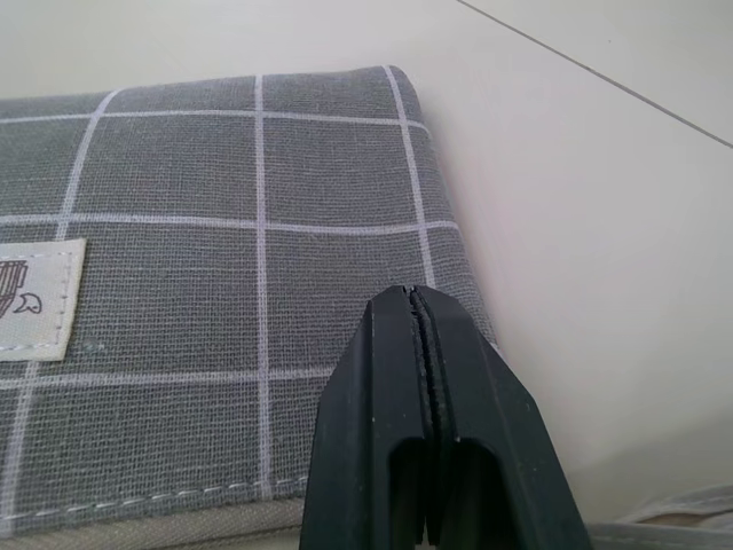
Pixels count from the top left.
camera range to the point at (513, 59) (m)	0.168
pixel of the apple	apple not visible
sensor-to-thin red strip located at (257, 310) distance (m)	not in the image
